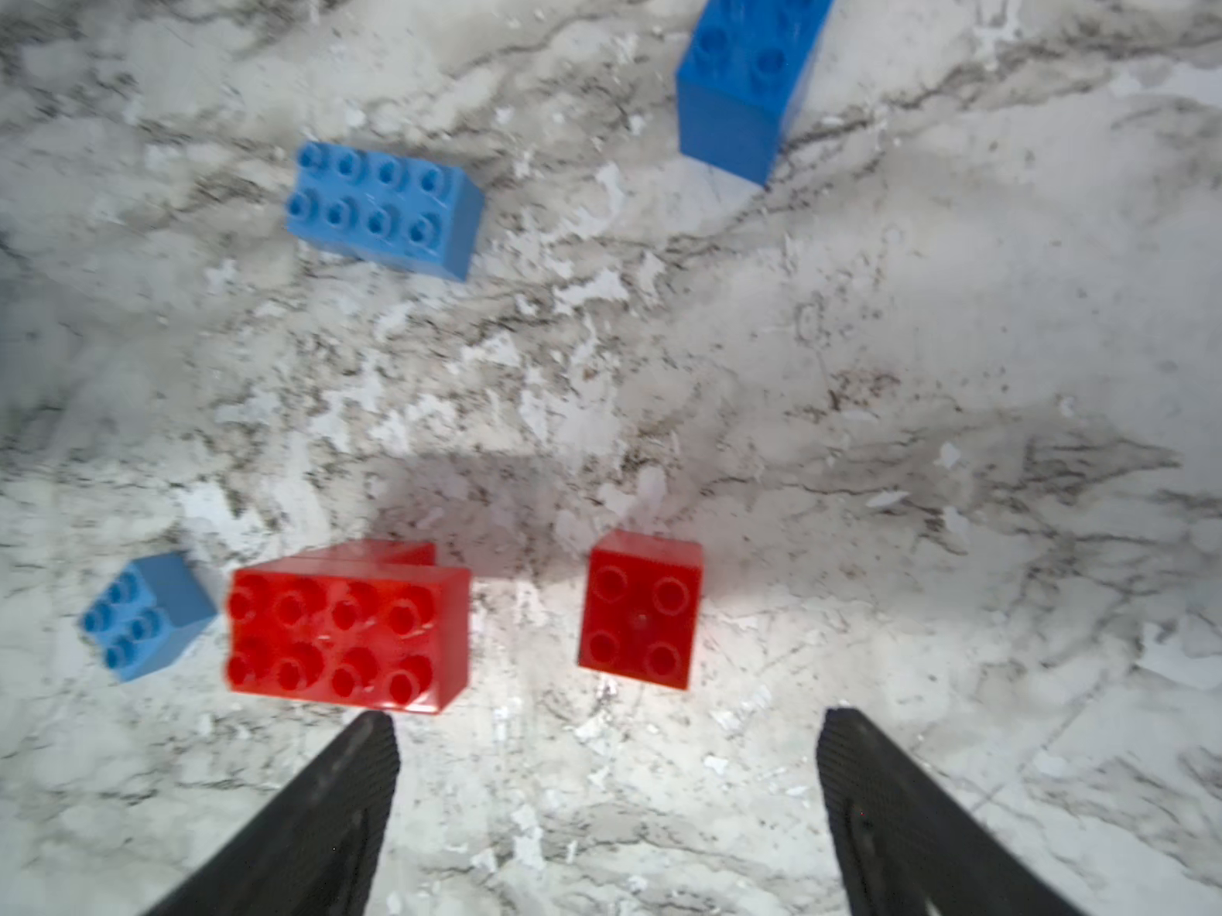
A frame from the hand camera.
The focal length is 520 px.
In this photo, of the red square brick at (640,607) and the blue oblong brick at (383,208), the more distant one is the blue oblong brick.
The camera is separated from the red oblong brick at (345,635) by 0.136 m.
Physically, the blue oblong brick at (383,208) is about 0.067 m in length.
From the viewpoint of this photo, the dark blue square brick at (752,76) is 0.137 m away.
